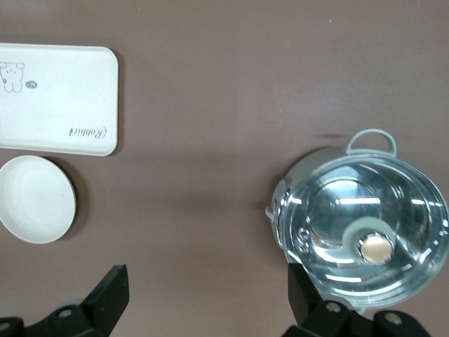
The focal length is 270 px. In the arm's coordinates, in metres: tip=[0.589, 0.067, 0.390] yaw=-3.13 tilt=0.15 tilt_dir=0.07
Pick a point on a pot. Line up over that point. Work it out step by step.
Pot: at (382, 240)
Spot straight below the gripper: (248, 174)
Gap right in the picture ≈ 0.188 m
Gap up in the picture ≈ -0.059 m
Picture right, in the arm's axes = (cos(yaw), sin(yaw)) = (cos(-3.13), sin(-3.13)) = (-1.000, -0.012)
Picture up, in the arm's axes = (-sin(yaw), cos(yaw)) = (0.012, -1.000)
Move = gap right × picture right + gap up × picture up = 0.188 × (-1.000, -0.012) + (-0.059) × (0.012, -1.000) = (-0.189, 0.057) m
Goal = tip + move = (0.589, 0.067) + (-0.189, 0.057) = (0.400, 0.124) m
Distance to move = √((-0.189)² + 0.057²) = 0.197 m
Lined up already (within 0.02 m)? 0.197 ≥ 0.02, so no
